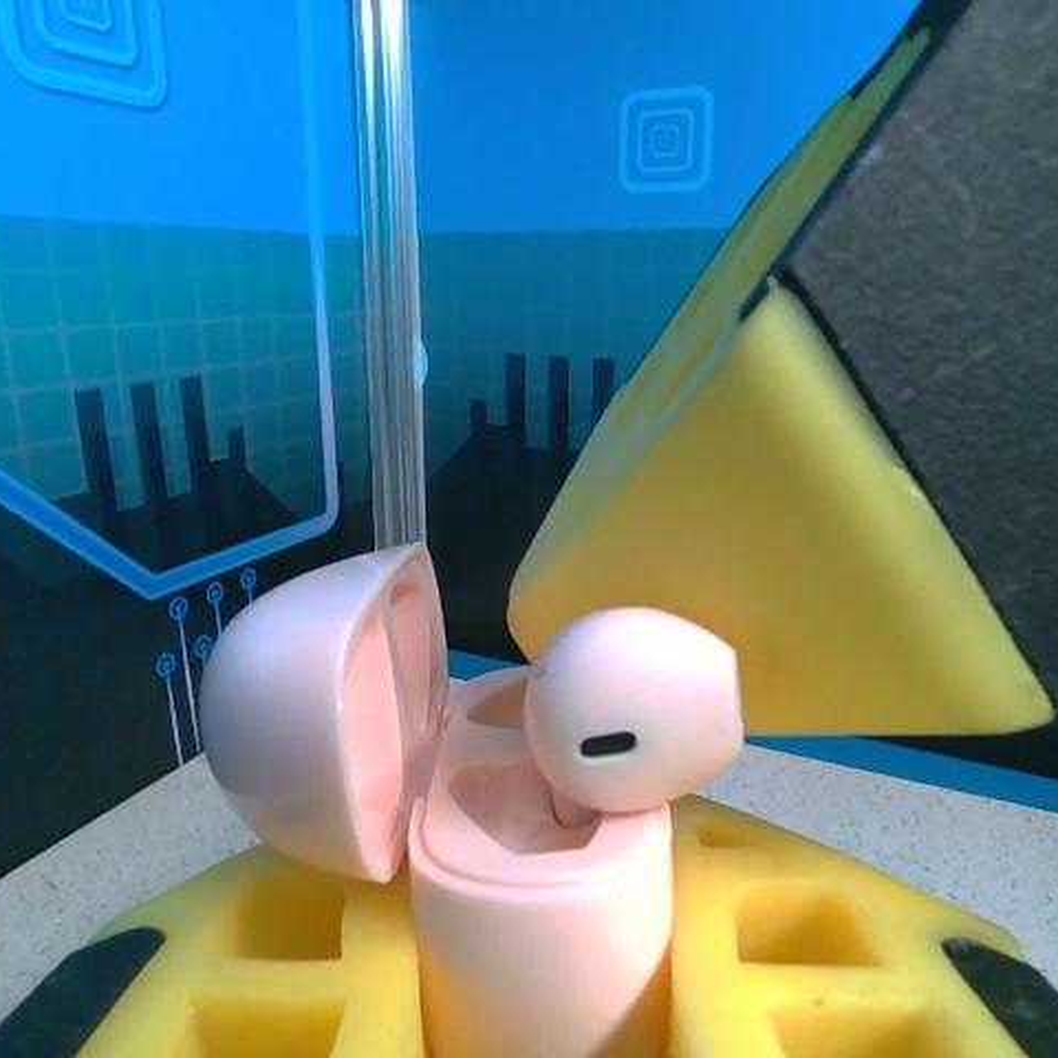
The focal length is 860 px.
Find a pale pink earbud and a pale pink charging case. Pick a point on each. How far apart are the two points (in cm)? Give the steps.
Pale pink earbud: at (635, 708), depth ~ 6.3 cm
Pale pink charging case: at (536, 904), depth ~ 5.6 cm
Difference in the image plane ~ 1.3 cm
Depth difference = 6.3 - 5.6 = 0.7 cm
Distance = sqrt(difference in the image plane**2 + depth difference**2) = sqrt(1.3**2 + 0.7**2) = 1.5 cm
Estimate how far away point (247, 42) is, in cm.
64.2
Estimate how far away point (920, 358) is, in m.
0.06
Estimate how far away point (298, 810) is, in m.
0.06
